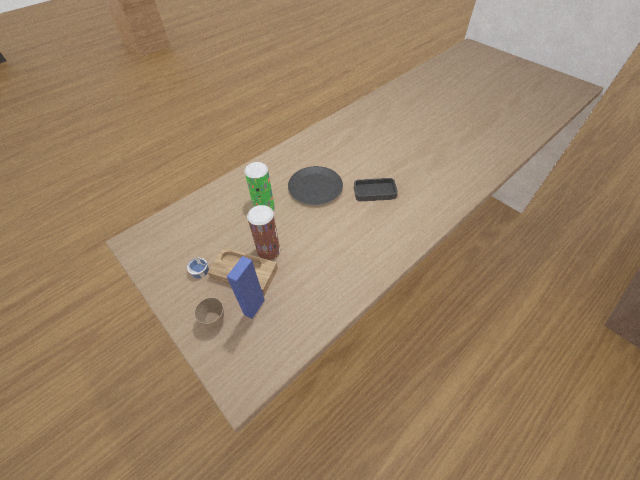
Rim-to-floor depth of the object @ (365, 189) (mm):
14
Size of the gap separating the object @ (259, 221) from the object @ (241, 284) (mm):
89
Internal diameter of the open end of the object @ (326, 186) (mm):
143
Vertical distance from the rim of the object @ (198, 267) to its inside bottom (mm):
18
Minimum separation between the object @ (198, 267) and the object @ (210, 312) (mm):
80
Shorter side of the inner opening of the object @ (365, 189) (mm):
53
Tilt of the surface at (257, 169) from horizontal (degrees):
1
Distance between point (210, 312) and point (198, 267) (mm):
119
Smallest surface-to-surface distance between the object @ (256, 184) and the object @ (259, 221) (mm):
83
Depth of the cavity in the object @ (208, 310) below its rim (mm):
38
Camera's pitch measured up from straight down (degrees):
37
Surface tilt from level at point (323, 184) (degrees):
0
